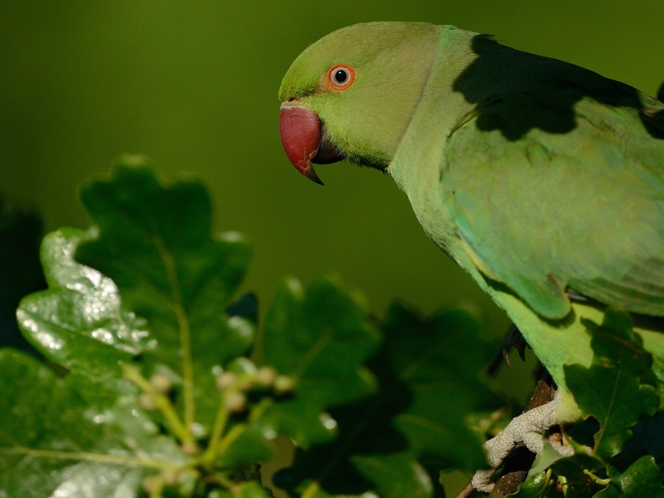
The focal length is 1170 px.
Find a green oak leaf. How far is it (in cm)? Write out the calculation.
Position in the image: (169, 274)
Edges: (119, 160), (214, 410)
Size in pixels = √((214 - 119)² + (410 - 160)²) = 267 px
Real size ≈ 7.5 cm
Depth = focal length × real size / size in pixels = 1170 × 7.5 / 267 = 32.9 cm
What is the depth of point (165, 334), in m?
0.334
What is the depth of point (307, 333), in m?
0.317
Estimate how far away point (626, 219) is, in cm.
48.4
